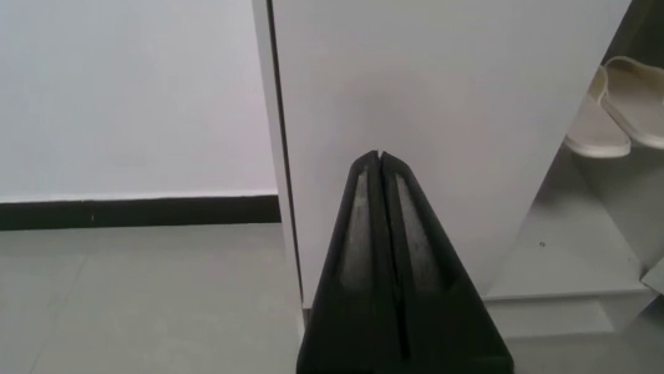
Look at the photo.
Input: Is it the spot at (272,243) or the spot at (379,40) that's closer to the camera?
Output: spot at (379,40)
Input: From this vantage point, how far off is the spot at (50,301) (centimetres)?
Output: 69.3
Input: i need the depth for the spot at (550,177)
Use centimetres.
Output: 67.9
